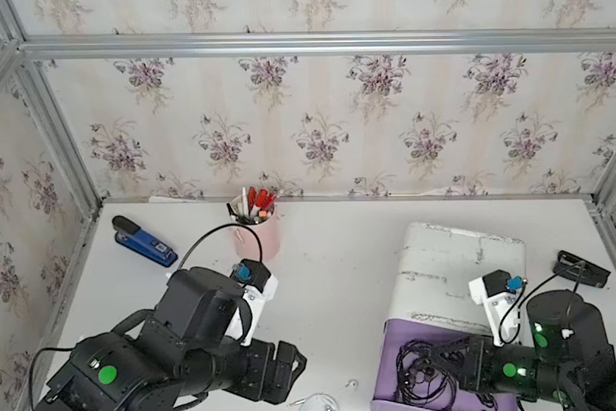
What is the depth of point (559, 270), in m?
1.092
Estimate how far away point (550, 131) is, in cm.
115.9
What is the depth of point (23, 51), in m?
0.942
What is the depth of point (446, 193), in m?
1.271
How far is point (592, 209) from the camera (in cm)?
124.7
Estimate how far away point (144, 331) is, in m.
0.491
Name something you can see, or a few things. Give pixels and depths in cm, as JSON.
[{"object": "purple top drawer", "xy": [409, 384], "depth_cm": 77.0}, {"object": "black wired earphones coiled", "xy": [487, 400], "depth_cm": 76.7}, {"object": "blue stapler", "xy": [129, 235], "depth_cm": 111.5}, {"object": "black stapler", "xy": [567, 264], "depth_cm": 109.3}, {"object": "red scissors in cup", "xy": [262, 199], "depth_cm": 106.2}, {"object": "pink pen cup", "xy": [268, 231], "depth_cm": 105.1}]
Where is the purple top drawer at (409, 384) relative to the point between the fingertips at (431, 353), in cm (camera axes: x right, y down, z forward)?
-2.2, 5.4, 5.3
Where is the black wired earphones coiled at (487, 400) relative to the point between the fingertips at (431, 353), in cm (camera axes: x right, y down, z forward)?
9.0, 7.7, 5.0
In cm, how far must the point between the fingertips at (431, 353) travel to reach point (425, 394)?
5.5
